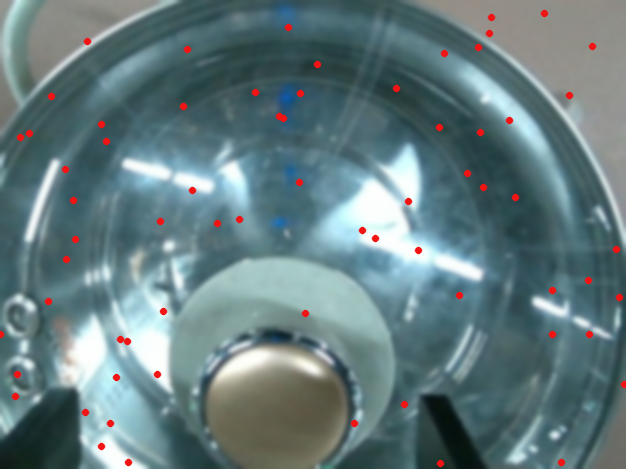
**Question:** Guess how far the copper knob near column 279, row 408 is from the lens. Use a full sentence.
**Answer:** The copper knob near column 279, row 408 is at a depth of 0.148 meters.

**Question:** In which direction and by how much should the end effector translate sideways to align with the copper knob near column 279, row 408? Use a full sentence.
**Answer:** The left/right gap between the gripper fingers and the copper knob near column 279, row 408 measures 0.009 meters to the right.

